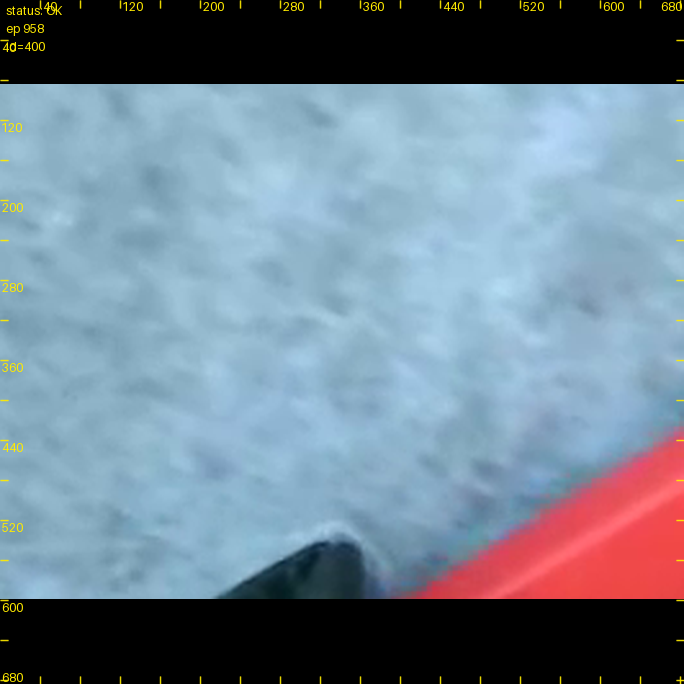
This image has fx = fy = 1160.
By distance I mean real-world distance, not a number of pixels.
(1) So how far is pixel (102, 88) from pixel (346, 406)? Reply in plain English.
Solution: The vector from pixel (102, 88) to pixel (346, 406) has a length of 3.6 cm.
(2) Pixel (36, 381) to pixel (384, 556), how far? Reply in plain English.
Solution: The distance of pixel (36, 381) from pixel (384, 556) is about 3.8 cm.
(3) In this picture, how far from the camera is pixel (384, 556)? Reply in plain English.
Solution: Looking through the camera, pixel (384, 556) is about 11.6 cm away.
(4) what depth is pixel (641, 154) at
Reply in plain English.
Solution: Seen from the camera, pixel (641, 154) lies at a depth of 9.9 cm.
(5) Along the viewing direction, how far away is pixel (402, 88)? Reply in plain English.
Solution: The camera is separated from pixel (402, 88) by 9.9 cm.
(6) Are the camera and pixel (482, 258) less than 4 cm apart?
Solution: Nope
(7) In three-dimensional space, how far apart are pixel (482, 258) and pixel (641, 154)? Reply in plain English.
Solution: The direct distance between pixel (482, 258) and pixel (641, 154) works out to 1.7 cm.
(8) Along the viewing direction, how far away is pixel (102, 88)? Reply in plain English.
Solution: The picture puts pixel (102, 88) at a depth of 10.1 cm.
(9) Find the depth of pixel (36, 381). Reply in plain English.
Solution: Pixel (36, 381) sits 11.3 cm from the camera.
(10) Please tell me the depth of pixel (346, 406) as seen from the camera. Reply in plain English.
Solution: Pixel (346, 406) lies at roughly 11.0 cm from the camera.
